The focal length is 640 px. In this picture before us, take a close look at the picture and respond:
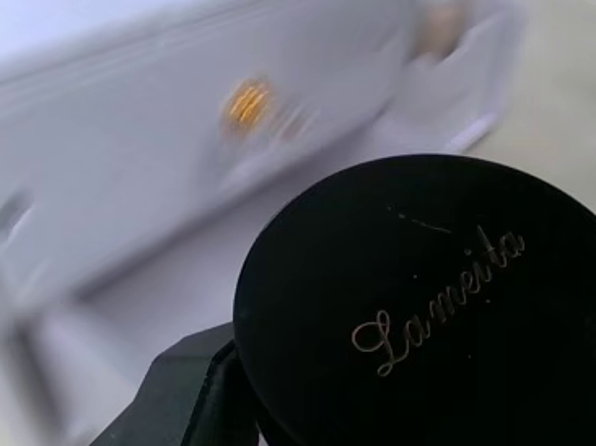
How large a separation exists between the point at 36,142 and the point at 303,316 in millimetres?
82

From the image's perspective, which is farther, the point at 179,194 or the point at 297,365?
the point at 179,194

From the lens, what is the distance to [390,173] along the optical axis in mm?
89

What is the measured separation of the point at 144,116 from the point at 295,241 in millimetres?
81

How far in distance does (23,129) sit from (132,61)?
0.091 ft

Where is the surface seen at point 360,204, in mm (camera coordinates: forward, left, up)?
(86, -8, 2)

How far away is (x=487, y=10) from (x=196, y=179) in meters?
0.21

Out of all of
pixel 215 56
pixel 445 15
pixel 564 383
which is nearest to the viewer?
pixel 564 383

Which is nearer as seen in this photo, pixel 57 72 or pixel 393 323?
pixel 393 323

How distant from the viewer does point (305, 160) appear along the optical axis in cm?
21.8

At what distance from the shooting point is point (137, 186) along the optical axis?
0.16m

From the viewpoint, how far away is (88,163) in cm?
14.5

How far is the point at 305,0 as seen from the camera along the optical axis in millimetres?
179

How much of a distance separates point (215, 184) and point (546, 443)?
12.8cm

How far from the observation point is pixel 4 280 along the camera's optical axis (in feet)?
0.46

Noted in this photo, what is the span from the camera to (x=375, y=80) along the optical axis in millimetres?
220

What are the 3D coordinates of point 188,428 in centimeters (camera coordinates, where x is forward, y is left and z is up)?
(6.5, 1.1, -2.1)

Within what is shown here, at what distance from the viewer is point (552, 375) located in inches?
2.71

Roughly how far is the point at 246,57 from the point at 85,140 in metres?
0.05

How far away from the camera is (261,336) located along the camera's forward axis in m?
0.07

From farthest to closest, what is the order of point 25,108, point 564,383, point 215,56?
point 215,56, point 25,108, point 564,383

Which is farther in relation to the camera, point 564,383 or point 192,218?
point 192,218

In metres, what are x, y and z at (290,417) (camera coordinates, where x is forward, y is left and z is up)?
(0.069, 0.001, -0.021)
